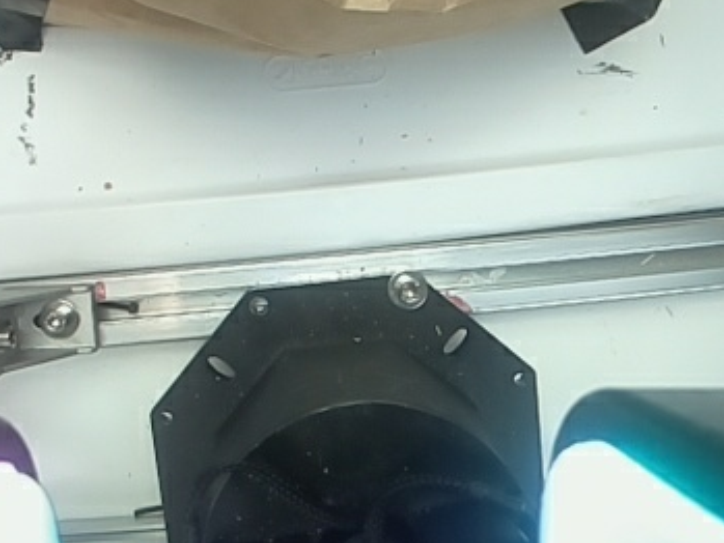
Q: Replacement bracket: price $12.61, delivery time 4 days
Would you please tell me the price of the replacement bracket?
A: $12.61
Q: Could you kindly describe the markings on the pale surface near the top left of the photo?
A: Small dark scuffs and specks
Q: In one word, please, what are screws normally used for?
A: Fastening
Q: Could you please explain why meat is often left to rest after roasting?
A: Resting lets the juices settle back through the meat, so it stays moist when carved.
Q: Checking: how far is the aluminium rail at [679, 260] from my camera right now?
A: approx. 30.9 cm
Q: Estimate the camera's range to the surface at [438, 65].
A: approx. 29.4 cm
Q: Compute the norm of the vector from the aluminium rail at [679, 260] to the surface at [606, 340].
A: approx. 4.7 cm
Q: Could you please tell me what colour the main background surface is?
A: White or pale grey
